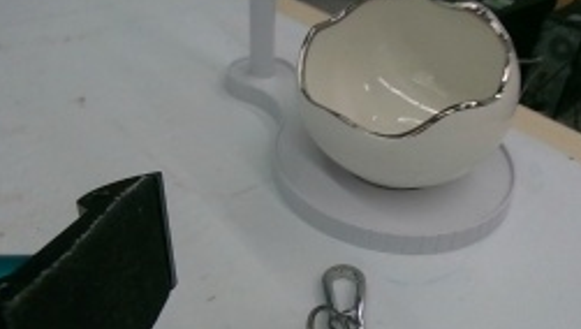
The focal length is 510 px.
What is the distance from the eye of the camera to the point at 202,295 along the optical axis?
0.862ft

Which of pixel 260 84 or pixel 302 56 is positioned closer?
pixel 302 56

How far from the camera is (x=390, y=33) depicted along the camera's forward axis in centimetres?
33.7

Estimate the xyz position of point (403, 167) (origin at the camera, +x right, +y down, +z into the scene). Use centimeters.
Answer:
(6.2, 0.2, 27.0)

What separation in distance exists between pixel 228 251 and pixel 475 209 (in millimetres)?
150

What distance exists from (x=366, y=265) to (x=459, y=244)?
5.8cm

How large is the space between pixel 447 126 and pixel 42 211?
23.4 centimetres

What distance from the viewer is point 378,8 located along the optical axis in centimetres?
32.9

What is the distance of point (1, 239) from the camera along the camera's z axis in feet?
0.955

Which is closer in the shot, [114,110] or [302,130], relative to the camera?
[302,130]

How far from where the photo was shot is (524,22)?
1532 millimetres

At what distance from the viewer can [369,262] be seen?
0.281 m

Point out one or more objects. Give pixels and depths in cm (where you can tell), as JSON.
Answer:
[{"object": "ring", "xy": [339, 313]}, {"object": "white egg-shaped bowl", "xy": [403, 98], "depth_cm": 34.6}]

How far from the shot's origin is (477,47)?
29.3 centimetres

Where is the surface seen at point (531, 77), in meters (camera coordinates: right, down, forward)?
(0.833, -0.301, 1.653)

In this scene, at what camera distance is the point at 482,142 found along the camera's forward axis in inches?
10.40

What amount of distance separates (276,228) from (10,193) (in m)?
0.160

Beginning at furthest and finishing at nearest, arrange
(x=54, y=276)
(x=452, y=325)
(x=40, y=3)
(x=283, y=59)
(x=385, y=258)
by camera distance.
(x=40, y=3) > (x=283, y=59) > (x=385, y=258) > (x=452, y=325) > (x=54, y=276)
